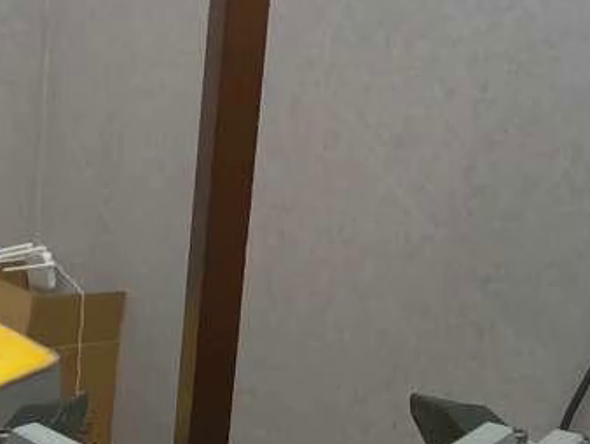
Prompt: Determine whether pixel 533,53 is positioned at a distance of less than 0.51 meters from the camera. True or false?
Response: false

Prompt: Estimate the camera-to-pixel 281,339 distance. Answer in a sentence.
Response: Relative to the camera, pixel 281,339 sits at a depth of 1.56 meters.

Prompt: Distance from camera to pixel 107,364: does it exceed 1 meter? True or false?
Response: true

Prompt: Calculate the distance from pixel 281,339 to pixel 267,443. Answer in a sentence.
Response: Between pixel 281,339 and pixel 267,443, the distance is 0.25 meters.

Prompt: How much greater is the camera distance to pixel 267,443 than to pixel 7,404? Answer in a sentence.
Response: Along the optical axis, pixel 267,443 is offset behind pixel 7,404 by 0.29 meters.

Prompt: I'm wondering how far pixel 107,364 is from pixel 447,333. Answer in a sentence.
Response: The distance from pixel 447,333 to pixel 107,364 is 1.06 meters.

